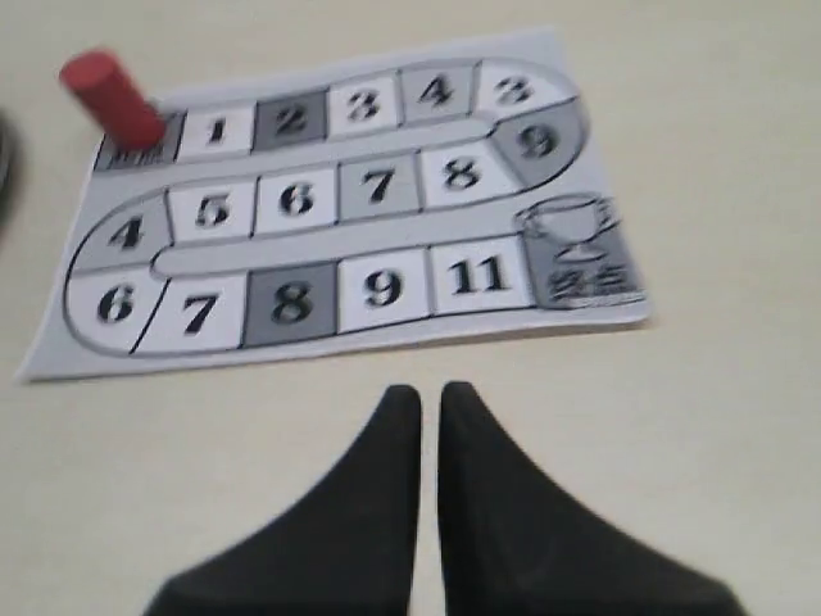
length the board at column 348, row 207 please
(in cm) Return JSON.
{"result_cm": 29.5}

